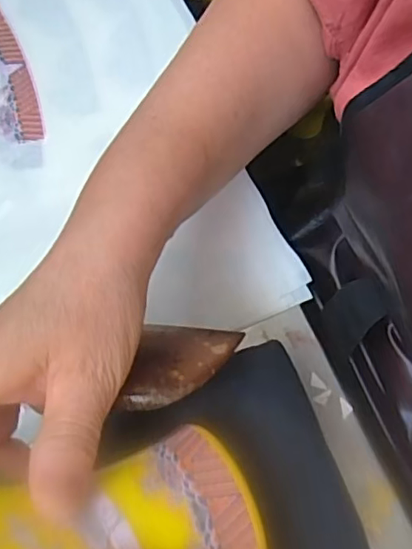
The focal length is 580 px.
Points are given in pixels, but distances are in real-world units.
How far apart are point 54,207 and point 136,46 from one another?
143mm

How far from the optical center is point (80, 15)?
1.400 ft

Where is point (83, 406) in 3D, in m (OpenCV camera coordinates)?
(-0.048, 0.051, 0.221)

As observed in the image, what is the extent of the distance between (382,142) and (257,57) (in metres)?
0.088

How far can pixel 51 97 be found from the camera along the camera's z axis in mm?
397

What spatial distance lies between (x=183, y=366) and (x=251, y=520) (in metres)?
0.067

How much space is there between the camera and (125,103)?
0.400 meters

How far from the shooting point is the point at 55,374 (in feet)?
0.723

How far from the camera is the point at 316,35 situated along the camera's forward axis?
312 mm

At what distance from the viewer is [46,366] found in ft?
0.721

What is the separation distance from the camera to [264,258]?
1.206 feet

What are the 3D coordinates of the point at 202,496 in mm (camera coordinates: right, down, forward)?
(-2, 85, 225)

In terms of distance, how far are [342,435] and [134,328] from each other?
0.545 feet

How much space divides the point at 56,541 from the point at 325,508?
0.441 ft

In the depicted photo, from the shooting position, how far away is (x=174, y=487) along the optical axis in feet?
0.741

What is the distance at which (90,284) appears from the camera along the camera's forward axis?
23.3 centimetres

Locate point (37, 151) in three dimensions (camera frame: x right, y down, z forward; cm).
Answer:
(-11.7, -8.5, 38.7)
